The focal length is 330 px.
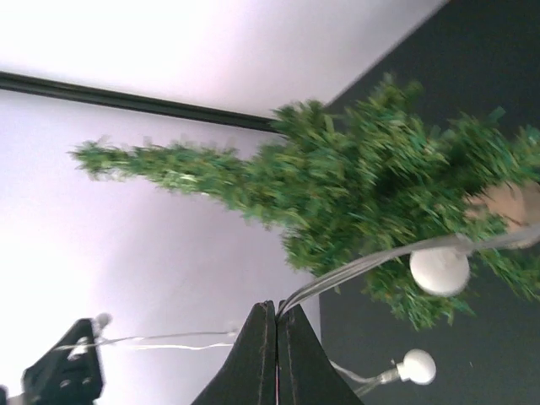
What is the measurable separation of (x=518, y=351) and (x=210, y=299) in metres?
0.598

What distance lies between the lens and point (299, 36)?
0.615 meters

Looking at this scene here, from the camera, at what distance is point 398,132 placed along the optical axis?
243mm

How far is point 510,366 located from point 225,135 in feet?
2.482

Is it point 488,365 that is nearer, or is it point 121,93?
point 488,365

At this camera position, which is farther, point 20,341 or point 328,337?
point 328,337

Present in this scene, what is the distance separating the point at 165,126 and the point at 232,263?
391mm

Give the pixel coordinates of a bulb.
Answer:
[439, 270]

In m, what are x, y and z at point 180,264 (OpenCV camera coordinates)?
(-0.206, 0.146, 0.788)

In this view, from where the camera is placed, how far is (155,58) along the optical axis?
67.1 cm

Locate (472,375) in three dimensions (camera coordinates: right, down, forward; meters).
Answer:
(0.286, 0.238, 0.453)

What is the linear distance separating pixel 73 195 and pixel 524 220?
80.6cm

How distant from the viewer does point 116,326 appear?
70.9cm

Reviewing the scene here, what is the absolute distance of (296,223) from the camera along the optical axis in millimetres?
252

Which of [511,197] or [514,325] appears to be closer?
[511,197]

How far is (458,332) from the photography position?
1.565 ft

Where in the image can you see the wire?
[380,257]

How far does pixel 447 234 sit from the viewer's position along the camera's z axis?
247 mm

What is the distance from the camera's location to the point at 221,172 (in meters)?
0.249
